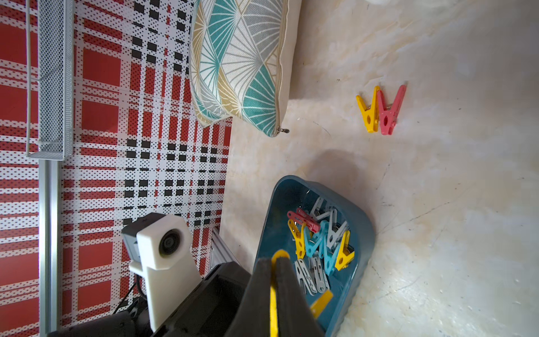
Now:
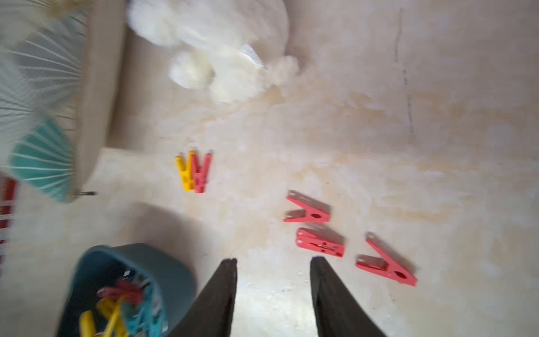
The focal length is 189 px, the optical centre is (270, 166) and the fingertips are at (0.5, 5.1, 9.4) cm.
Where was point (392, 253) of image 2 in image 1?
out of view
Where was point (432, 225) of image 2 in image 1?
out of view
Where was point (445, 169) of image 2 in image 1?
out of view
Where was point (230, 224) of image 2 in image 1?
[433, 174]
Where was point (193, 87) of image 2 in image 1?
[389, 2]
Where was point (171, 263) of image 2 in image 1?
[350, 203]
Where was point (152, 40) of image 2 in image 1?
out of view
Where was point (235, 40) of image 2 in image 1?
out of view
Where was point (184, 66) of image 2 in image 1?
out of view
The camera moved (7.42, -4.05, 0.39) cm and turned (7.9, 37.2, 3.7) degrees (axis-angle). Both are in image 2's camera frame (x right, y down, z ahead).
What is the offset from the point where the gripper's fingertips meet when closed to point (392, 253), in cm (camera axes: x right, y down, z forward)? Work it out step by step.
Match in image 1: out of view, so can't triangulate
Estimated depth ≈ 20.4 cm
Right of the camera ≈ 13.2 cm
Down from the camera ≈ 8.8 cm
From the fingertips = (right, down, depth) − fingertips = (13.2, 8.8, 20.4) − (0.5, 5.1, 9.4) = (12.7, 3.7, 11.0) cm
Is that point where the fingertips would close? no
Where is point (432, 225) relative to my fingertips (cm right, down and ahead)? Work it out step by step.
Match in image 1: out of view, so can't triangulate
Estimated depth ≈ 19.8 cm
Right of the camera ≈ 17.0 cm
Down from the camera ≈ 5.8 cm
From the fingertips = (right, down, depth) − fingertips = (17.0, 5.8, 19.8) − (0.5, 5.1, 9.4) = (16.5, 0.7, 10.4) cm
Is that point where the fingertips would close? no
